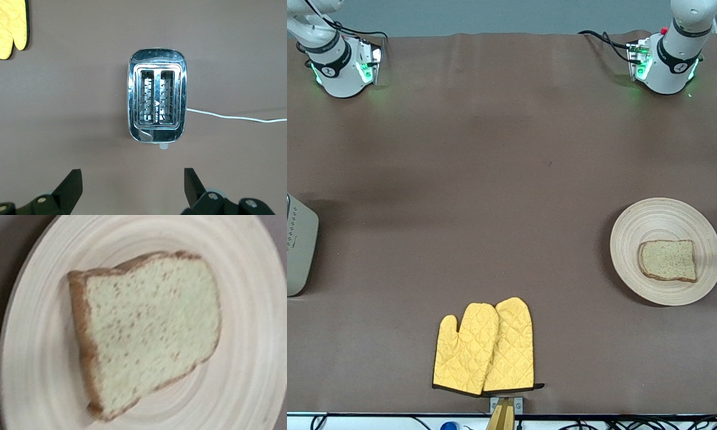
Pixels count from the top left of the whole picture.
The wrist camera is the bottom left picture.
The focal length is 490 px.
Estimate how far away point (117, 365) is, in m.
0.38
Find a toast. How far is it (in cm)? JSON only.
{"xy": [147, 330], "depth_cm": 39.5}
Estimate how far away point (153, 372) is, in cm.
40.2
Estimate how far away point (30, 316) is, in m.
0.33
